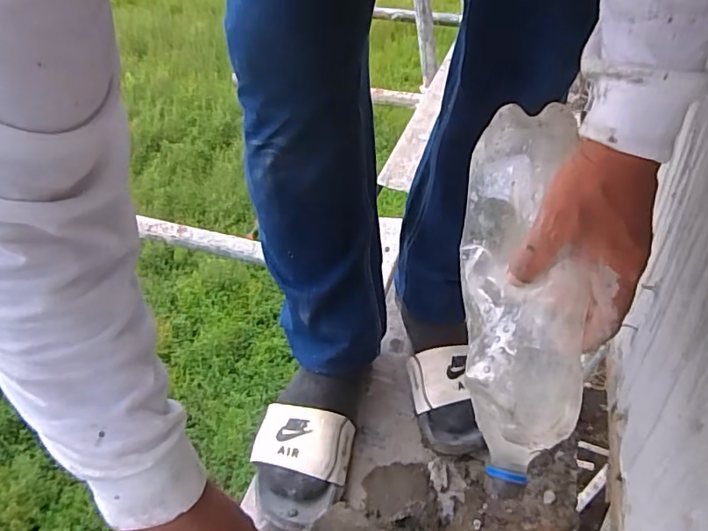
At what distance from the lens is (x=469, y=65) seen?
55.9 centimetres

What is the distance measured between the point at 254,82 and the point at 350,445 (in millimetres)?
435

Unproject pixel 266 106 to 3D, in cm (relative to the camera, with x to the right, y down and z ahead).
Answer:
(-8.1, -14.8, 49.9)

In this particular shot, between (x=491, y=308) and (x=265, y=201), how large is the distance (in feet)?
0.919

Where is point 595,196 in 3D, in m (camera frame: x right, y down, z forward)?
(0.158, -0.045, 0.352)

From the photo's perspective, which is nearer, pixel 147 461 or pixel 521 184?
pixel 147 461

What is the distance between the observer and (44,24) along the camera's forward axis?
0.680 feet

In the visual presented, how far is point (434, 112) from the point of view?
1.342 m

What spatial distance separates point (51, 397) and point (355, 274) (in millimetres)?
396

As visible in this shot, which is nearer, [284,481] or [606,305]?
[606,305]

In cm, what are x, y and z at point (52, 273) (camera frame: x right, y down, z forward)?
(-15.4, 0.4, 27.4)

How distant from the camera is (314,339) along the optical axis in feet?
2.118

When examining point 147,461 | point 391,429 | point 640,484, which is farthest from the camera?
point 391,429

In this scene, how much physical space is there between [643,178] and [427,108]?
1033mm

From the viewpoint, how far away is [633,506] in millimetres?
576

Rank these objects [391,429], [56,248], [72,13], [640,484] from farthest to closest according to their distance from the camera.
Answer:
[391,429]
[640,484]
[56,248]
[72,13]

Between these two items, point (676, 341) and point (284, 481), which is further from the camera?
point (284, 481)

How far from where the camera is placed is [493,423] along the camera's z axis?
380 mm

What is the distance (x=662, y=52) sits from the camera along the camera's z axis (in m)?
0.321

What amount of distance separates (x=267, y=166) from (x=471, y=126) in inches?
8.93

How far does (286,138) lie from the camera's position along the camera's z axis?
1.710ft

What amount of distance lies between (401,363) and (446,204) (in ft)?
0.818

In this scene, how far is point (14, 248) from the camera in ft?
0.844
